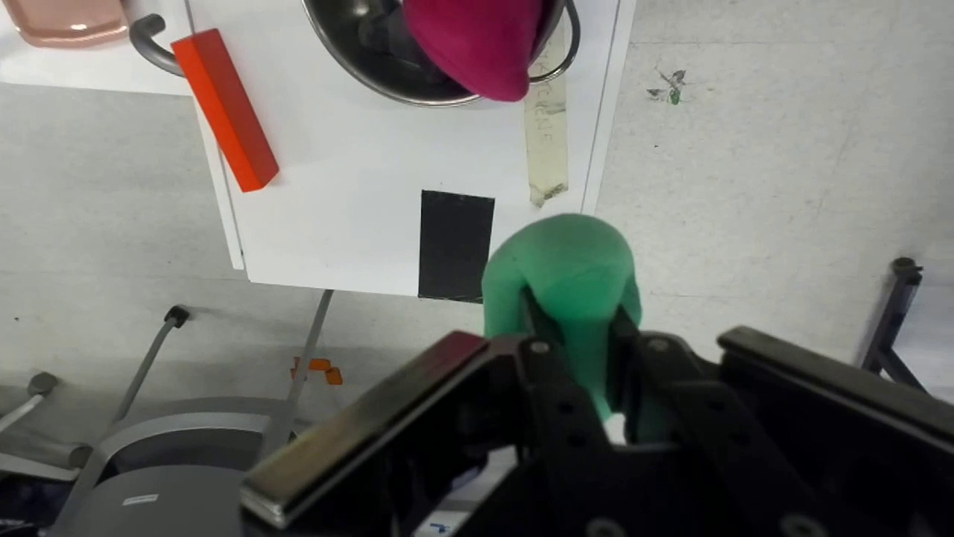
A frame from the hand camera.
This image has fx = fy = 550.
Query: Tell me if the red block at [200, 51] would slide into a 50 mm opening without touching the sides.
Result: Yes.
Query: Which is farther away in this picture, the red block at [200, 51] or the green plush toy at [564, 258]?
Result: Ranking the red block at [200, 51] and the green plush toy at [564, 258] by depth, the farther comes out as the red block.
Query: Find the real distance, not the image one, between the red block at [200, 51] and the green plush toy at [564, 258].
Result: The real-world distance between the red block at [200, 51] and the green plush toy at [564, 258] is approximately 24.7 cm.
